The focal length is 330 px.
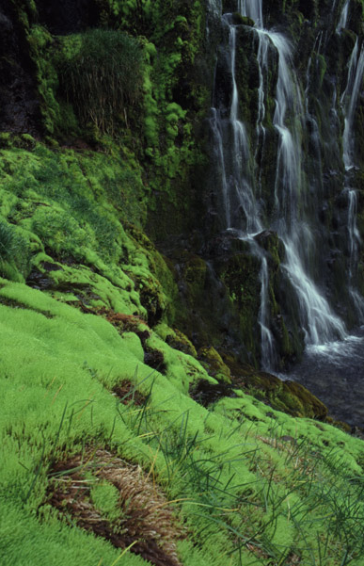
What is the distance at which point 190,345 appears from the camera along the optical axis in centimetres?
809

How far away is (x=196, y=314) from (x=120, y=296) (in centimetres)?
592

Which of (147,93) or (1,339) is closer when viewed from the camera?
(1,339)

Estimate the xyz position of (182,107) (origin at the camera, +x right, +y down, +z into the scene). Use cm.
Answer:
(0, -769, 1479)

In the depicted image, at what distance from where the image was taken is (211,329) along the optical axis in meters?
12.2

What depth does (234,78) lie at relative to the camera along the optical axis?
52.3 ft

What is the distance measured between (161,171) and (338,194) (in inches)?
605

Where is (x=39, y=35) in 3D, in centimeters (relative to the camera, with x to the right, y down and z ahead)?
(-479, -833, 1137)

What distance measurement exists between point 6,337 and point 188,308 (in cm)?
922

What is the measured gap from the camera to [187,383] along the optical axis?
5.47m

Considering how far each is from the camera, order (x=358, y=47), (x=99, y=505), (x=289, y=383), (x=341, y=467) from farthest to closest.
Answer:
(x=358, y=47)
(x=289, y=383)
(x=341, y=467)
(x=99, y=505)

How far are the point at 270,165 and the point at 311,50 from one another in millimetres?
11648

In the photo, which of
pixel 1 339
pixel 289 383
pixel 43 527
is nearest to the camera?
pixel 43 527

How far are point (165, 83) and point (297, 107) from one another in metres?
10.7

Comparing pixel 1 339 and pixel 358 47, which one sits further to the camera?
pixel 358 47

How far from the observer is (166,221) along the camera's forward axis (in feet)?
47.8

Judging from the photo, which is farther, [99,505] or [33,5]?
[33,5]

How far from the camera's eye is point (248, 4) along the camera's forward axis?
2028 centimetres

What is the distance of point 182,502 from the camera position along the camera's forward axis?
1.80 meters

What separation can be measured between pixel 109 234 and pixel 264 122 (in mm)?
13450

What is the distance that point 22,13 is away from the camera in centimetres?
1046

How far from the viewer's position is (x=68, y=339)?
3.06 m

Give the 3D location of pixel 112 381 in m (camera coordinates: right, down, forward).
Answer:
(-0.56, 0.80, 2.66)
